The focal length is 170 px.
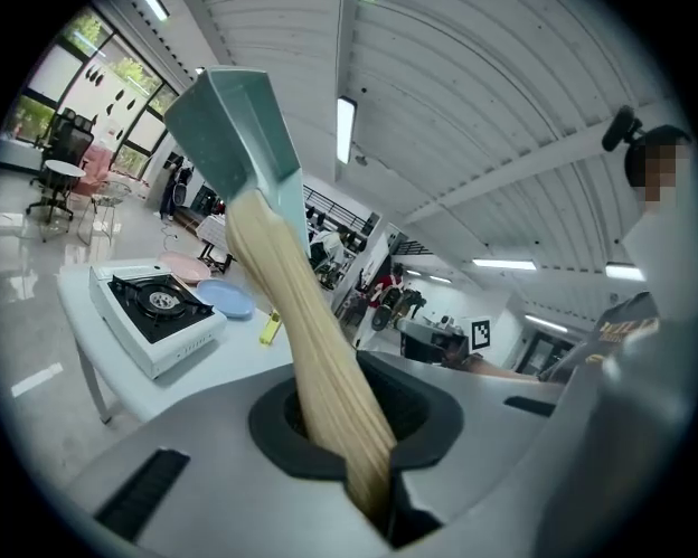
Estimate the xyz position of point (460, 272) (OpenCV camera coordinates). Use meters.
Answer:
(3.213, -0.185, 4.348)

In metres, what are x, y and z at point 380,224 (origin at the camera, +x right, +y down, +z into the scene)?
(0.778, -1.343, 3.962)

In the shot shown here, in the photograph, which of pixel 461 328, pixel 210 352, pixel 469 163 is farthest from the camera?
pixel 469 163

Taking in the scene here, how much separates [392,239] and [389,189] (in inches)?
178.02

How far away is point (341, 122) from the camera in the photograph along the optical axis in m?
1.534

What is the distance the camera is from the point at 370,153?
7.796 feet

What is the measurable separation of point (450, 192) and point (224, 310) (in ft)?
9.671

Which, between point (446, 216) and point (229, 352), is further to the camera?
point (446, 216)

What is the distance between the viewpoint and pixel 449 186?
6.846 feet

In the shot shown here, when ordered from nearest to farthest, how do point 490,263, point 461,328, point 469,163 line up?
point 461,328
point 469,163
point 490,263

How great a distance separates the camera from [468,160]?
57.92 inches

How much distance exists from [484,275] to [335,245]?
4.364 meters

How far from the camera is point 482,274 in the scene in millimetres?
3998

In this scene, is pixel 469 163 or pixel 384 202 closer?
pixel 469 163

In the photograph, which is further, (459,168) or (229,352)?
(459,168)

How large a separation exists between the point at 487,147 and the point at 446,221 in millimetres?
1939

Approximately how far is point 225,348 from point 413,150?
106.46 inches

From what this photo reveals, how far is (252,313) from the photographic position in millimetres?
681

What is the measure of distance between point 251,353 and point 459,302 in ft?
19.788

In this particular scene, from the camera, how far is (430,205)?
2.809 m

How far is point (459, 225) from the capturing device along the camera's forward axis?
110.61 inches

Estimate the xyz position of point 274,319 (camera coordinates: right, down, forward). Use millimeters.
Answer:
(-263, 143, 562)

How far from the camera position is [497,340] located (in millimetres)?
3452
